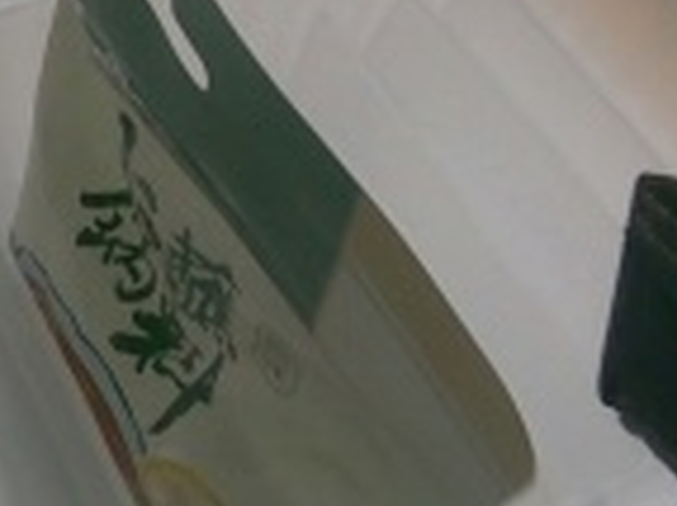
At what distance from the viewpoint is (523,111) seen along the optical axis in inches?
12.13

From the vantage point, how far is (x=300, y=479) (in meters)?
0.166

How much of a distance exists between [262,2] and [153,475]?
4.93 inches

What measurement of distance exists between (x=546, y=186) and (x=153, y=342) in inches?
6.00

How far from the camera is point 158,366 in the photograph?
191mm

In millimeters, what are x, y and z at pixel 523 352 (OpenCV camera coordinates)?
(46, 26, 299)

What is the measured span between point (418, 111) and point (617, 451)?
103 millimetres

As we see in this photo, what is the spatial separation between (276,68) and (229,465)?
0.460ft

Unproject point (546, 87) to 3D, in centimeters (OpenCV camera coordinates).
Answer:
(5.5, -4.6, 30.2)

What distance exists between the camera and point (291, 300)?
133 millimetres

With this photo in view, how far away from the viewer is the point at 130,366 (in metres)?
0.195

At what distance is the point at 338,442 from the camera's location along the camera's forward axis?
0.154m

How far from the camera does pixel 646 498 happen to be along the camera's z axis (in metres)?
0.297

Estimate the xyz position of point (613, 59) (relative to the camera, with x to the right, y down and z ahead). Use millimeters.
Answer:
(74, -55, 313)

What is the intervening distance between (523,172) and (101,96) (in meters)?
0.168

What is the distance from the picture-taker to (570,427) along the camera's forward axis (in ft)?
0.943

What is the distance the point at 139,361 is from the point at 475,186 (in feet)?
0.471

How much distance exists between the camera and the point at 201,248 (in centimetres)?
15.7
